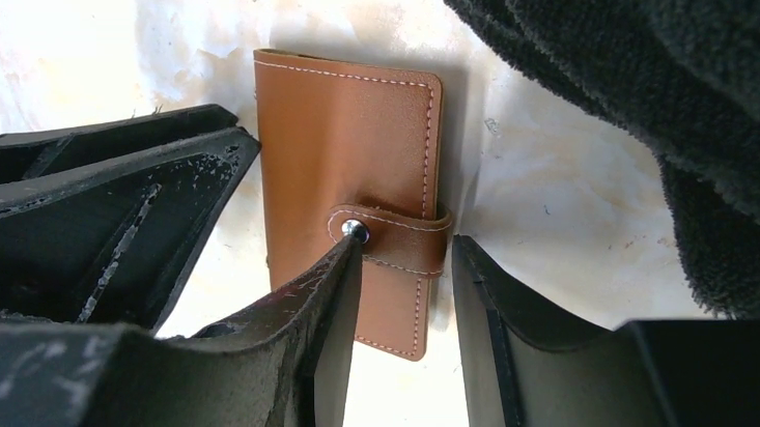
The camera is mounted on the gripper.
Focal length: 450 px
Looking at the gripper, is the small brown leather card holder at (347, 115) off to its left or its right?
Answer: left
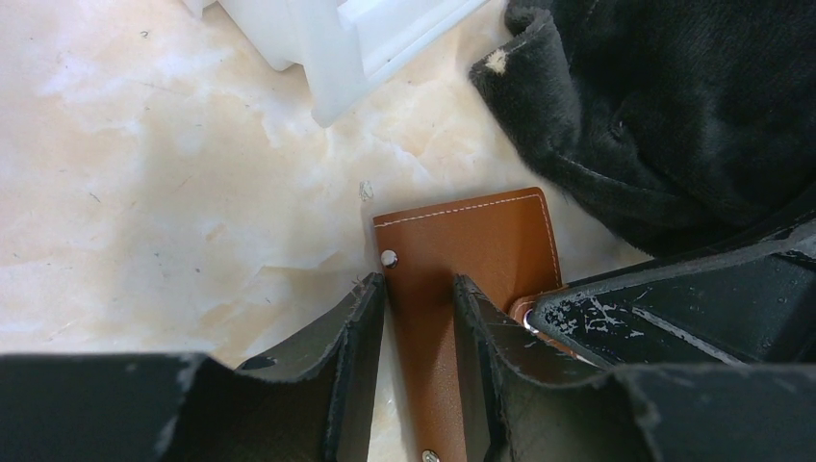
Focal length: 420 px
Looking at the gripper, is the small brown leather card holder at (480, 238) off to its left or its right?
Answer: right
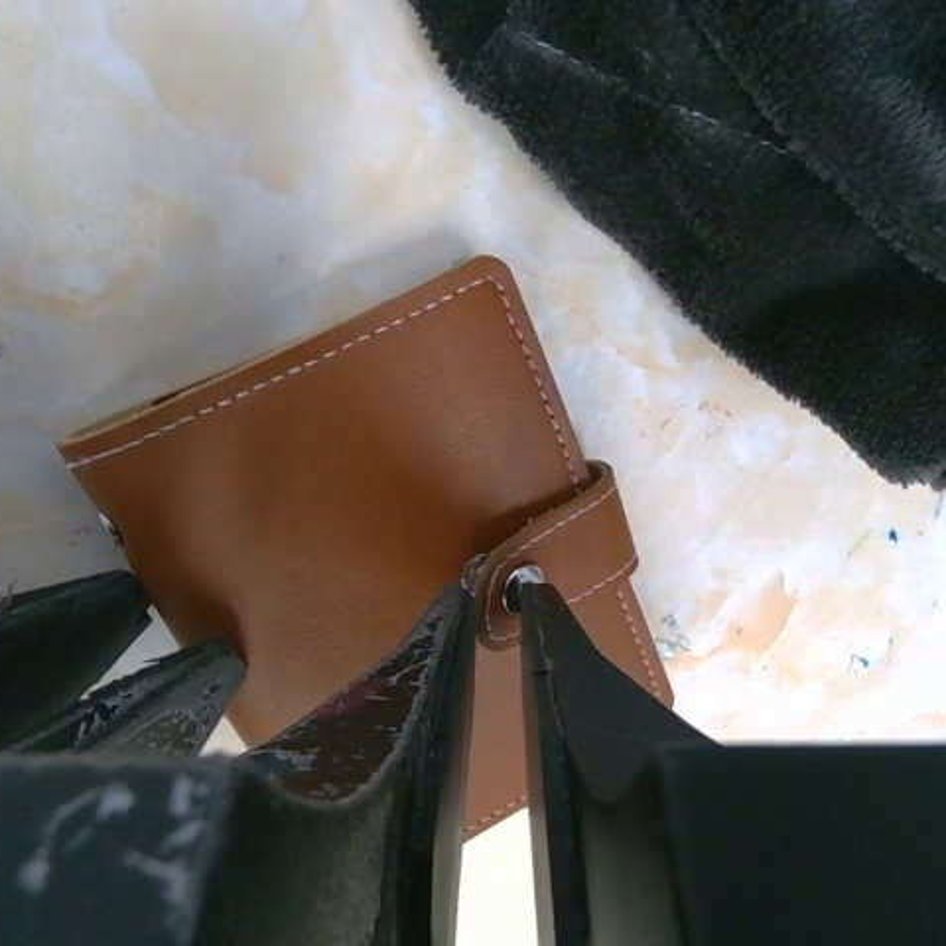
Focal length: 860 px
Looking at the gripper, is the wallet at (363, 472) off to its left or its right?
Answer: left
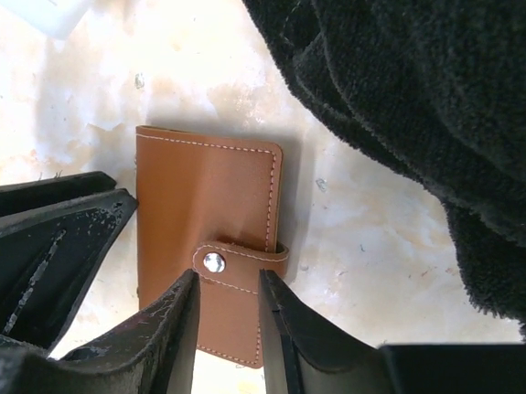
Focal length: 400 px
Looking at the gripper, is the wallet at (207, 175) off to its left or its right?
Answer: left
